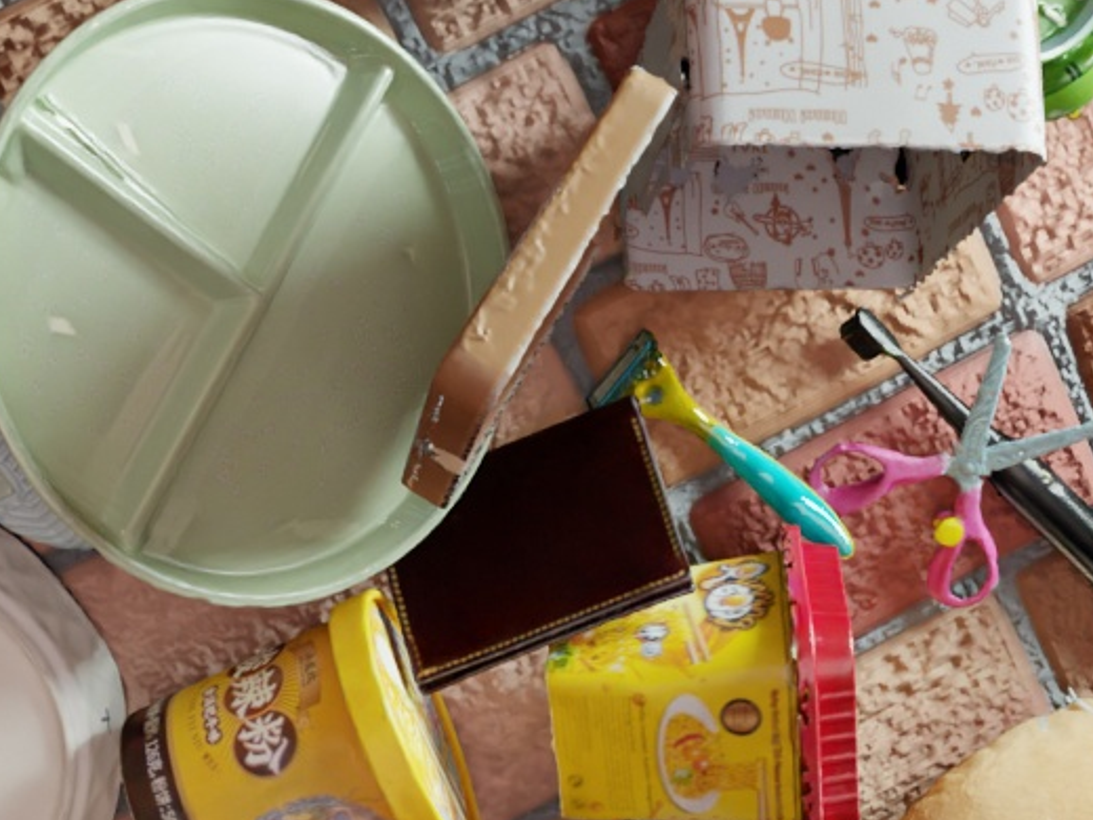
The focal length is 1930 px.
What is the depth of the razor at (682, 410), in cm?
83.1
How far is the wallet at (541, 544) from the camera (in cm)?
78.9
